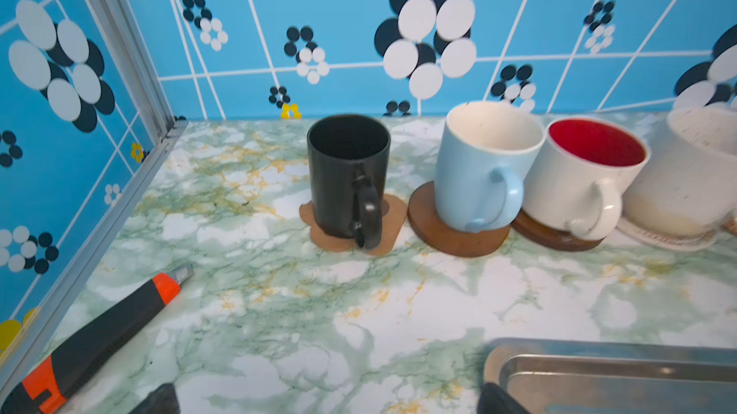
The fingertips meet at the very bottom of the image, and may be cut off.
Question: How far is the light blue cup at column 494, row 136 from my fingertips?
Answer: 31.0 cm

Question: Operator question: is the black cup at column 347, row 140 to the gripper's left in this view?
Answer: no

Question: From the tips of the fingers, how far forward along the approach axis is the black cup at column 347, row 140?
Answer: 27.5 cm

